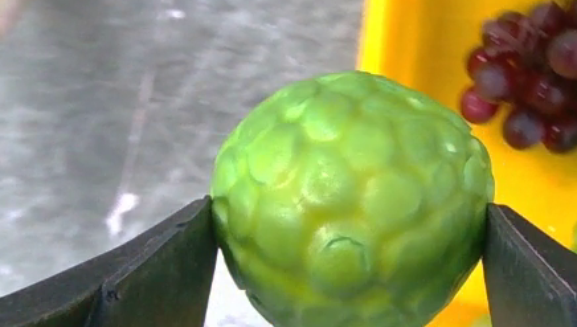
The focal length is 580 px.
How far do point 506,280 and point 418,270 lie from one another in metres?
0.018

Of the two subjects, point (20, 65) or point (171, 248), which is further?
point (20, 65)

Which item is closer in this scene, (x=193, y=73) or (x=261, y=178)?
(x=261, y=178)

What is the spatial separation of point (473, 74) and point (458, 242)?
0.513ft

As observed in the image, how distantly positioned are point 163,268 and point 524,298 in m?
0.065

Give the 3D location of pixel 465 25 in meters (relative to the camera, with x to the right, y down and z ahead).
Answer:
(0.097, -0.076, 0.303)

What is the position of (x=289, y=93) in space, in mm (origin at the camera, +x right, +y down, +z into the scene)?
(1, -17, 141)

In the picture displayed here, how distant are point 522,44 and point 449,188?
6.14 inches

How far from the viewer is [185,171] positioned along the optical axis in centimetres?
37.8

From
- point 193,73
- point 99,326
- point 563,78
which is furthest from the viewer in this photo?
point 193,73

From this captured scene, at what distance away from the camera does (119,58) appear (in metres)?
0.397

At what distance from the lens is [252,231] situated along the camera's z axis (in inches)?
4.95

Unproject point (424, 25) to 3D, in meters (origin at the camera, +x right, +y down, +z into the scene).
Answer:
(0.074, -0.075, 0.305)

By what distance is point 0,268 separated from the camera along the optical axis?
17.28 inches

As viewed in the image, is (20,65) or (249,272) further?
(20,65)

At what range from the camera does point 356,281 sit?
11.8 centimetres

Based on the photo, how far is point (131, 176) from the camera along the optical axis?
1.292 ft

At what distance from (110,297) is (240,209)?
0.043m

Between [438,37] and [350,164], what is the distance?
0.699 ft

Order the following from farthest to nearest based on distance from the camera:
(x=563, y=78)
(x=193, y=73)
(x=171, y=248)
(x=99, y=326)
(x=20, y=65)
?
(x=20, y=65), (x=193, y=73), (x=563, y=78), (x=171, y=248), (x=99, y=326)

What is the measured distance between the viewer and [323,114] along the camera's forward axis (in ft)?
0.422

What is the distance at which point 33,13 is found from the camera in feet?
1.394

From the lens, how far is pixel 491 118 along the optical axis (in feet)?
0.873
